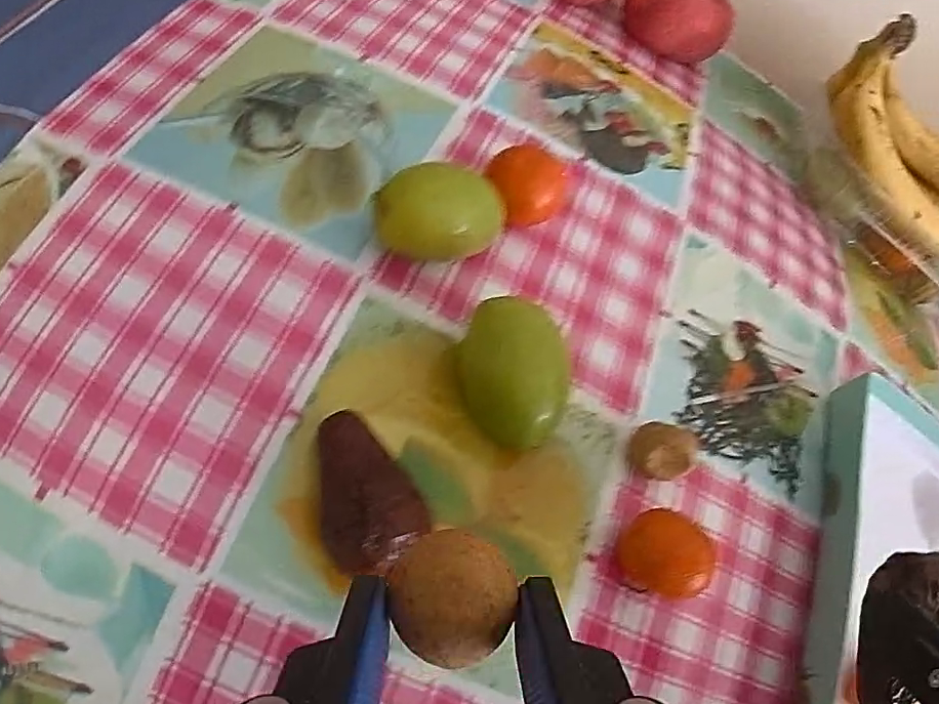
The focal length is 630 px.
[request] To bring the small round tan fruit at x=453, y=595 to the orange at x=664, y=554, is the motion to the right or to the left in the image?
[reply] right
[request] Tell me: is the orange at x=664, y=554 closer to or farther from the camera than the small round tan fruit at x=453, y=595?
[reply] farther
[request] Hey, can you tell me if the small round tan fruit at x=453, y=595 is narrower than 0.05 metres? Write 1 for yes and 0 for no.
[reply] 1
